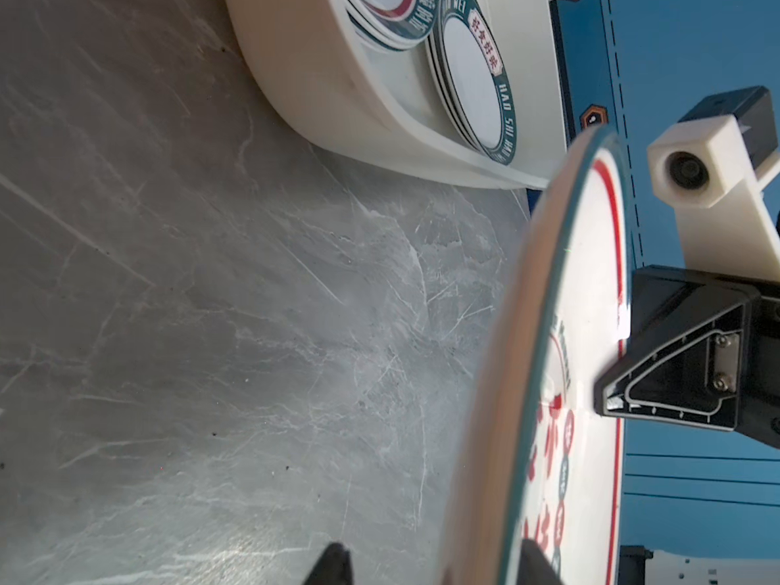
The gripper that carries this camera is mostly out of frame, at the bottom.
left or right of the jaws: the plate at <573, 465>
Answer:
Right
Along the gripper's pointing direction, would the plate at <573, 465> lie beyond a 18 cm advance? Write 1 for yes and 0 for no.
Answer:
0
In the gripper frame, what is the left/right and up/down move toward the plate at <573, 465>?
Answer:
Right: 6.3 cm and down: 5.4 cm
